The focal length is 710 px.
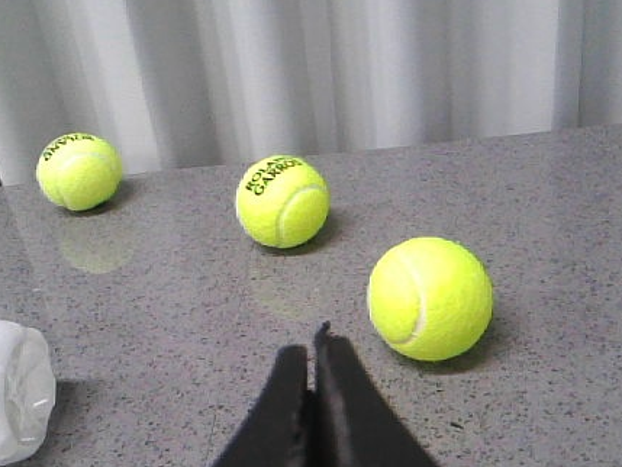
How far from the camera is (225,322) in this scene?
1.488 ft

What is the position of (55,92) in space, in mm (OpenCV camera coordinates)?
(-250, -138, 692)

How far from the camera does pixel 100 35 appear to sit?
64.1 cm

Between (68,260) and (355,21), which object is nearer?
(68,260)

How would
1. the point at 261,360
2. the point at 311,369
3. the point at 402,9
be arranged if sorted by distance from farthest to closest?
the point at 402,9 → the point at 261,360 → the point at 311,369

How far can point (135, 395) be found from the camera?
403 mm

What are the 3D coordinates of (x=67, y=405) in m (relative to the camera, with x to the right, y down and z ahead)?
(-0.135, 0.095, 0.403)

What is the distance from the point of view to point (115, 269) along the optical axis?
53.2 centimetres

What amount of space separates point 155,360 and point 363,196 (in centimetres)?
23.6

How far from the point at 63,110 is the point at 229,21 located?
19.5 centimetres

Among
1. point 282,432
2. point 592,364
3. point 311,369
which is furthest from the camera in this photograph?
point 592,364

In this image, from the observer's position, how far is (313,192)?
503 mm

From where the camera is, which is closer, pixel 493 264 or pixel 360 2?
pixel 493 264

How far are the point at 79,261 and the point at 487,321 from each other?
0.317 metres

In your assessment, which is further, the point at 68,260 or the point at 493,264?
the point at 68,260

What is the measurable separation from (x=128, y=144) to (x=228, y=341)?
327 mm

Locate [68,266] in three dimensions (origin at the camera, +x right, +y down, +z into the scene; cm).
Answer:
(-18.4, 2.5, 54.2)

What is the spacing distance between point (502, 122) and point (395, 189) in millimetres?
159

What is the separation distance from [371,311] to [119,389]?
149mm

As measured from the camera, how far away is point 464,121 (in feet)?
2.286

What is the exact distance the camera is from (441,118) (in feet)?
2.275

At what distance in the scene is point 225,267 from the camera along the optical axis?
0.513m

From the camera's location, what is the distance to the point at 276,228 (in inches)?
19.57
